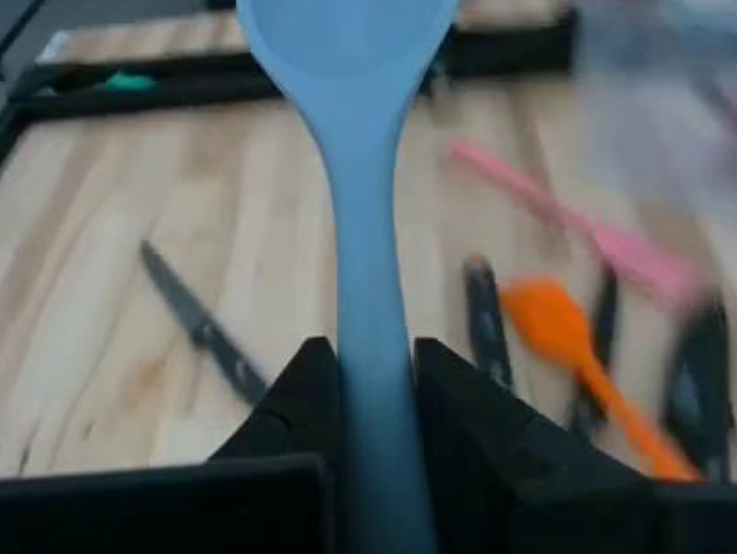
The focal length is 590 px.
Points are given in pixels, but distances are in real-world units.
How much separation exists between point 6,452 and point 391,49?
0.35 metres

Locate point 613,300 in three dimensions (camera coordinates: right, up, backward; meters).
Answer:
(0.151, -0.014, -0.368)

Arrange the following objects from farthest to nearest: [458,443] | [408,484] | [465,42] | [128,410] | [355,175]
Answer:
[465,42] → [128,410] → [355,175] → [408,484] → [458,443]

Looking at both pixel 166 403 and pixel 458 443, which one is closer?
pixel 458 443

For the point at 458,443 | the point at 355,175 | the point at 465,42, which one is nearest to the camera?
the point at 458,443

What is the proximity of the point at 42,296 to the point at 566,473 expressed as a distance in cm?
45.4

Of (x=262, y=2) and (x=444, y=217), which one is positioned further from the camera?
(x=444, y=217)

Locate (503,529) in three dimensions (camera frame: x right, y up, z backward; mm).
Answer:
(15, -28, -66)

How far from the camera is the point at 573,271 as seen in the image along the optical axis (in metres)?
0.39

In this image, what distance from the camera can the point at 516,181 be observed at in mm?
449

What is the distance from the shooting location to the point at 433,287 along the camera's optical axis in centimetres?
39.3

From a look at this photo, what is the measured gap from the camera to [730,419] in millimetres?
306

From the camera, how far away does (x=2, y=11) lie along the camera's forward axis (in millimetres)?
2727

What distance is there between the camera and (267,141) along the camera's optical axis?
0.52m

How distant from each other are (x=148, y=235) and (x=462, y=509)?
0.43 m

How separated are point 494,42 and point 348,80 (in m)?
0.46

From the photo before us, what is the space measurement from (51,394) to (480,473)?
0.38 metres

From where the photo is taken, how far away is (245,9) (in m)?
0.13

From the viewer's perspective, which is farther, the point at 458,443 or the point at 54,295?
the point at 54,295

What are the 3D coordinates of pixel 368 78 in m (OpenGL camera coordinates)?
(0.000, 0.043, -0.125)

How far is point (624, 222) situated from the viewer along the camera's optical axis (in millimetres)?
410

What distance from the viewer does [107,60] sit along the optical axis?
2.047ft

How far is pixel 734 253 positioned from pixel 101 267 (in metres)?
0.44
